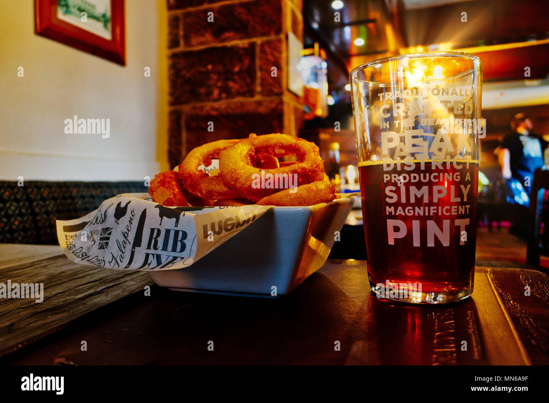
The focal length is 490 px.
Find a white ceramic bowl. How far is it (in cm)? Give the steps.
Position in the image: (265, 253)
Opposite edges: (160, 285), (351, 206)
Size in pixels = sqrt((351 - 160)^2 + (285 - 206)^2) = 207 px
Actual size ≈ 12.6 cm
Depth = focal length * actual size / size in pixels = 490 * 12.6 / 207 = 29.8 cm
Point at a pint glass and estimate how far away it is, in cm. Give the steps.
Position in the image: (418, 173)
Opposite edges: (418, 54), (420, 302)
Size in pixels = sqrt((420 - 418)^2 + (302 - 54)^2) = 248 px
Actual size ≈ 14.7 cm
Depth = focal length * actual size / size in pixels = 490 * 14.7 / 248 = 29.0 cm
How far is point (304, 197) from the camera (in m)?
0.318
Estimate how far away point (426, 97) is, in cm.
28.9
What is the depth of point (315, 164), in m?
0.359
